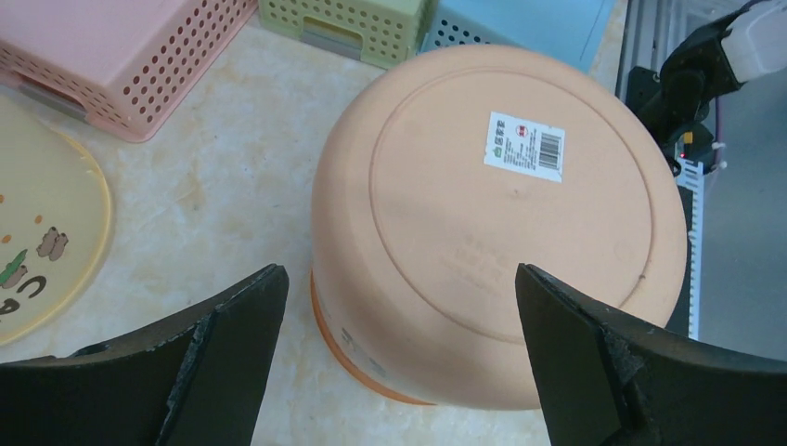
L/R offset from the jaws to the container at x=493, y=169 (centimeters): right: 4.8
L/R offset from the jaws to the pink perforated basket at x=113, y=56 (centimeters): left: 27.6
remaining stroke from fingertips to the container at x=493, y=169 (centimeters): 7.2
